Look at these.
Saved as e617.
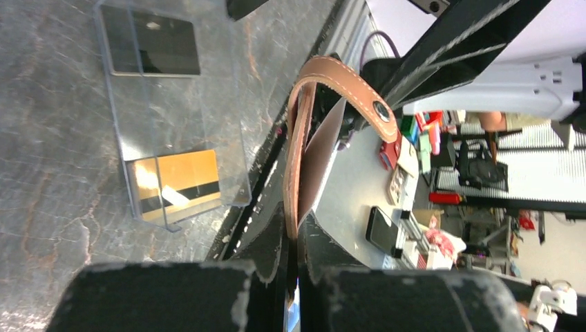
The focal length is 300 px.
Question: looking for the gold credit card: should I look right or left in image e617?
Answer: left

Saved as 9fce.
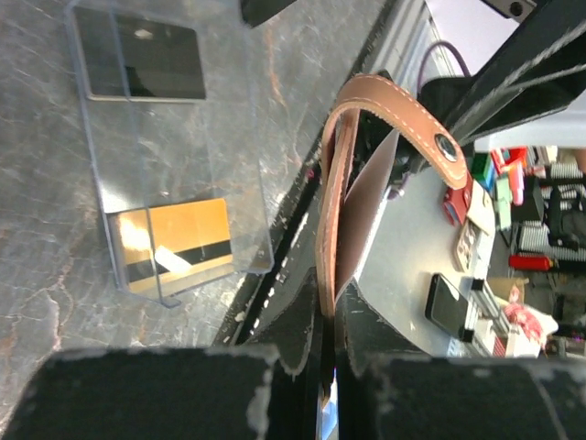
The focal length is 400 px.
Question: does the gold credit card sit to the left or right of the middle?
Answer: left

